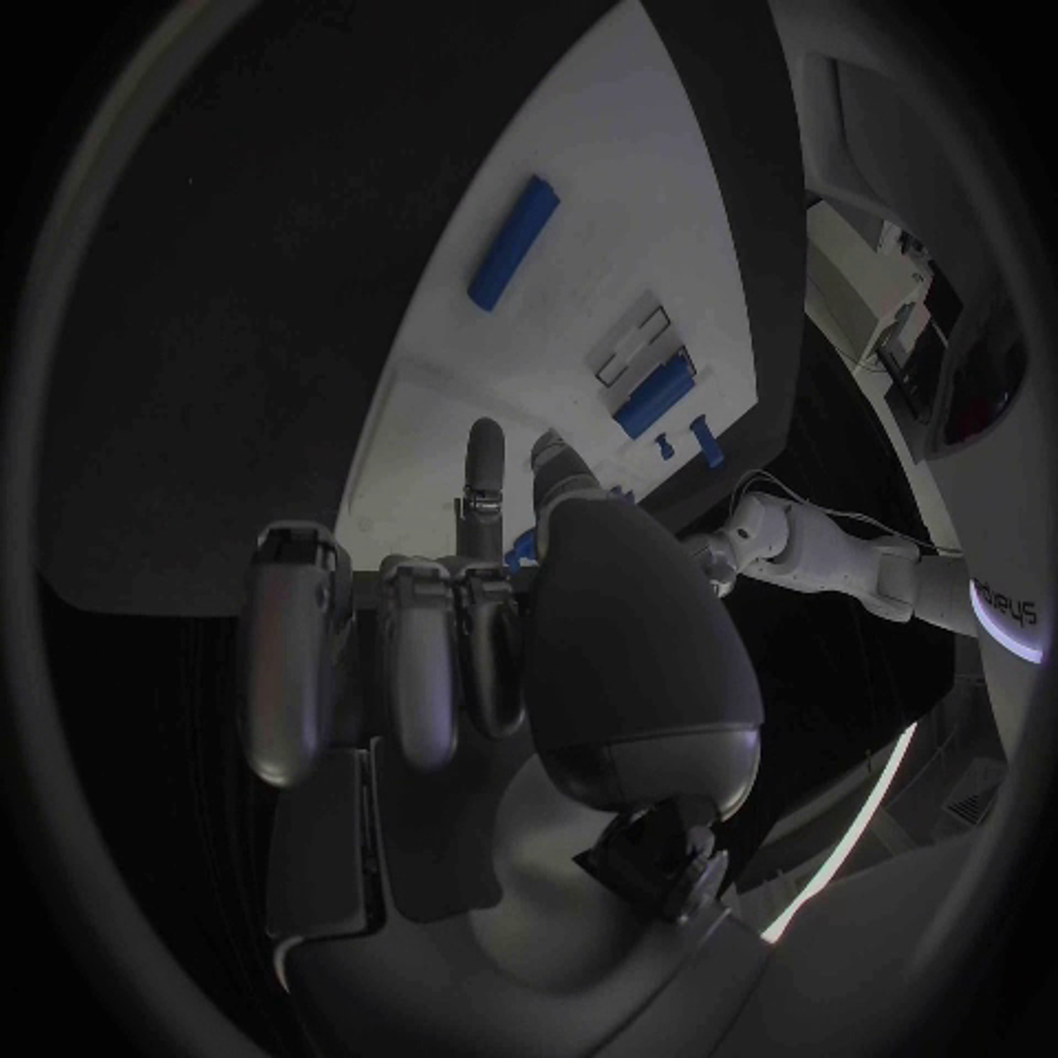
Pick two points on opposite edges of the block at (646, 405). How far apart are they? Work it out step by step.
Actual size ≈ 6.3 cm
Edges: (623, 429), (690, 362)
Apparent size = √((690 - 623)² + (429 - 362)²) = 95 px
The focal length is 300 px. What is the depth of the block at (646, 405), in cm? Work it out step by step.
Distance = focal length × actual size / apparent size = 300 × 6.3 / 95 = 19.9 cm
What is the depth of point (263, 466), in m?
0.149
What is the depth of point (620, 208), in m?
0.108
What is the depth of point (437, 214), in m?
0.094
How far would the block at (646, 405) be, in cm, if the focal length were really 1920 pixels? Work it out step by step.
Distance = focal length × actual size / apparent size = 1920 × 6.3 / 95 = 127.3 cm
